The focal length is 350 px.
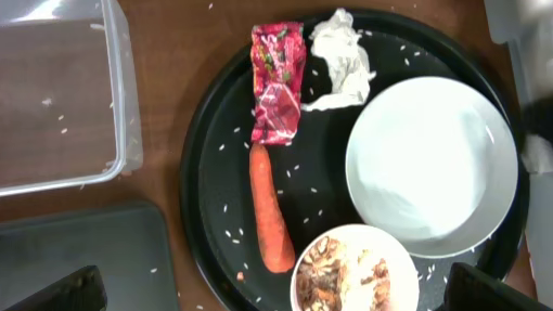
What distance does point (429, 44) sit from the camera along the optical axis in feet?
1.245

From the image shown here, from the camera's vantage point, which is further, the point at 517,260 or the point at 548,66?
the point at 517,260

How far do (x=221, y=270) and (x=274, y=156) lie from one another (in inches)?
5.04

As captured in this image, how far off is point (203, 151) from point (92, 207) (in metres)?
0.124

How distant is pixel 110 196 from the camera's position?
0.354 metres

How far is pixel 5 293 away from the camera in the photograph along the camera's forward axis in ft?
1.109

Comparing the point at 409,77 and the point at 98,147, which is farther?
the point at 409,77

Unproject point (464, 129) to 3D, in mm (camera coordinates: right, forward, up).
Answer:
(207, 385, 29)

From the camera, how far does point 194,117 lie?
13.85 inches

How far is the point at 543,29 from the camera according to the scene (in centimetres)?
34.2

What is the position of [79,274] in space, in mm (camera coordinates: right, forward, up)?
(-48, 85, -29)

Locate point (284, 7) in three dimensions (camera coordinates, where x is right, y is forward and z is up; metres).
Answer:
(0.009, 0.384, 0.162)

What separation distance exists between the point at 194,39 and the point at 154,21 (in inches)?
1.81

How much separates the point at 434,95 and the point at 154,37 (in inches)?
11.97

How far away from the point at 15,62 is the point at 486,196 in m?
0.512

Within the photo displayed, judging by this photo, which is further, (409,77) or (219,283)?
(409,77)

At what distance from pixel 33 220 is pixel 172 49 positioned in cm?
22.0

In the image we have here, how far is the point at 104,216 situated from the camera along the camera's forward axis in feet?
1.149

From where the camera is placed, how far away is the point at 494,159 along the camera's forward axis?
38.1cm

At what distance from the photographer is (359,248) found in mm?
346

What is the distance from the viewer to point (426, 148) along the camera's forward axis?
381 mm
